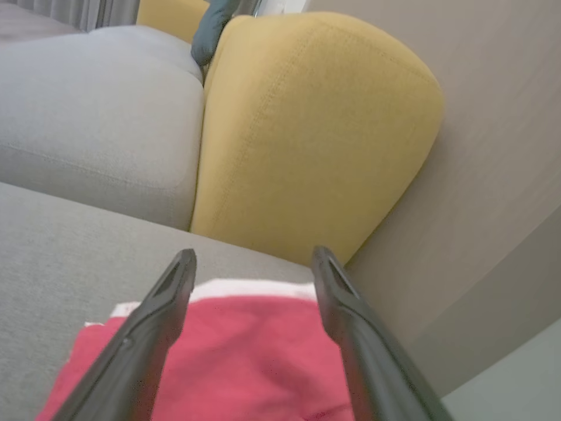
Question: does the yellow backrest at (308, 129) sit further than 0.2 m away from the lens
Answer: yes

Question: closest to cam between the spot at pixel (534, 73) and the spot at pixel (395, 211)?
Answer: spot at pixel (534, 73)

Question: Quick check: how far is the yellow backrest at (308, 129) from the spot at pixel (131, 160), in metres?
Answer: 0.308

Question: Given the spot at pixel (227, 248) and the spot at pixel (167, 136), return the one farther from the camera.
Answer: spot at pixel (167, 136)

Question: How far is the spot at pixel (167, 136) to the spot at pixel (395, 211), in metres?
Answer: 0.497

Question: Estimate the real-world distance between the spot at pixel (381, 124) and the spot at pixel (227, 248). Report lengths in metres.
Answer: 0.278

